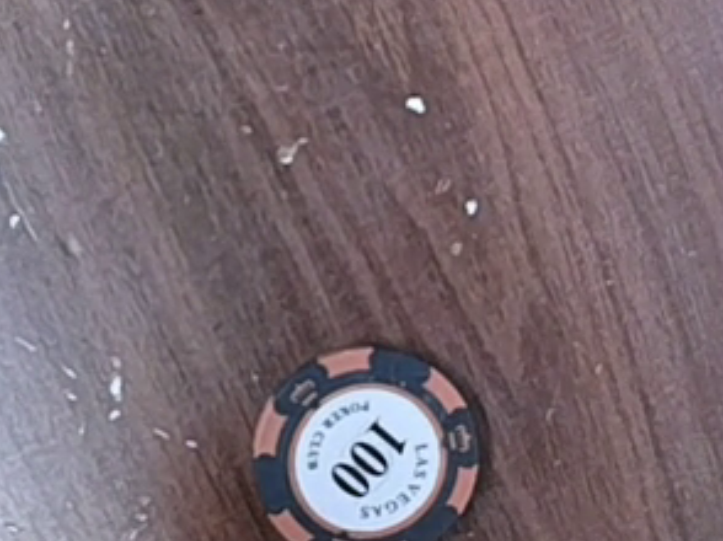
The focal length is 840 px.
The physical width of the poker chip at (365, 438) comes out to 4.0 cm.
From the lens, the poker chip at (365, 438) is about 14.2 cm away.
